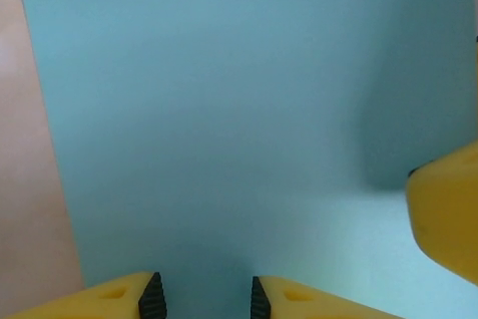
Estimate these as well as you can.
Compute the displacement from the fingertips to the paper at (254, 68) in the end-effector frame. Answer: 12 millimetres to the right; 46 millimetres up; 32 millimetres forward
